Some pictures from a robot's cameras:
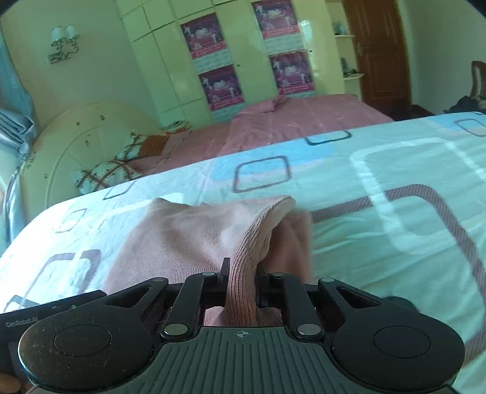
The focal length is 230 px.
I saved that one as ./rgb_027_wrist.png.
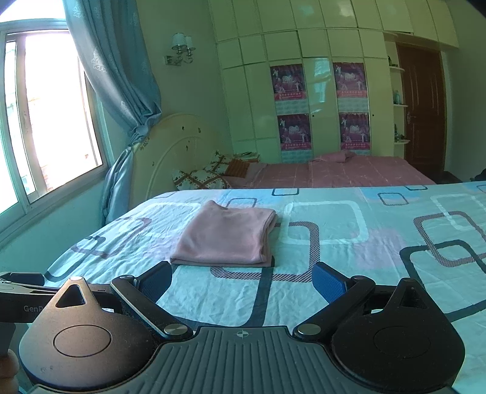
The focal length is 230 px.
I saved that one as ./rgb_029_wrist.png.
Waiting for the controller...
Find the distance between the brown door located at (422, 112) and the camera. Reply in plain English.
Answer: Depth: 2.31 metres.
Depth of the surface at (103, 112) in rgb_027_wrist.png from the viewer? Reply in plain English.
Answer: Roughly 1.46 metres from the viewpoint.
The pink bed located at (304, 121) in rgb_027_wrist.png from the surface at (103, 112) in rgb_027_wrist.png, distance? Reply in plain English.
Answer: Around 1.52 metres, point to point.
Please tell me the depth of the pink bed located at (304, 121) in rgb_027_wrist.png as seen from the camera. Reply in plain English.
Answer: 1.23 metres from the camera.
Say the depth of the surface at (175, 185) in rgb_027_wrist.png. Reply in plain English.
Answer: Close to 0.49 metres.
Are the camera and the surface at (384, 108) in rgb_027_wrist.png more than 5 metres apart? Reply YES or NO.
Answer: NO
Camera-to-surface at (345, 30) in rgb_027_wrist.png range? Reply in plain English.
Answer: 1.80 metres or so.
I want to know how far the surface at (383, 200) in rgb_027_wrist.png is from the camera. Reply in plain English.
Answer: 0.27 metres, roughly.
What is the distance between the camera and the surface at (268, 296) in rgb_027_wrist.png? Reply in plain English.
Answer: Approximately 0.09 metres.
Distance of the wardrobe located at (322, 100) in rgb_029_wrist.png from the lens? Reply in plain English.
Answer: Around 2.33 metres.
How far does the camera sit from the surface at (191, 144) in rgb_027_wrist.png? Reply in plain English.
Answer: Around 1.65 metres.
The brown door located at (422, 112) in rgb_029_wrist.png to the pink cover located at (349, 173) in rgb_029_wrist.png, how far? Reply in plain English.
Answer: Straight line: 2.23 metres.
